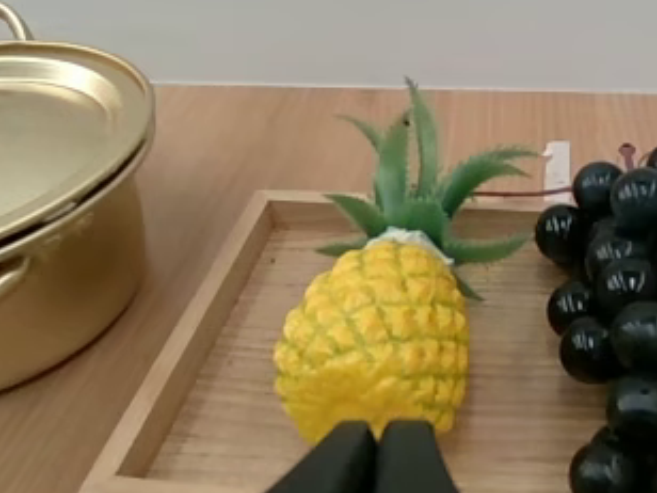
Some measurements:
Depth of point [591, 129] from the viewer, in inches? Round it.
17 in
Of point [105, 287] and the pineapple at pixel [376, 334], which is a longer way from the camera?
Point [105, 287]
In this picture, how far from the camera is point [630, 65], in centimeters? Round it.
44 cm
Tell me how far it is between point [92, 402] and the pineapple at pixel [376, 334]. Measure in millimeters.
134 mm
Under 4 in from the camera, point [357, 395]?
No
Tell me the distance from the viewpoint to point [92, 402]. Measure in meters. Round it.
0.31 m
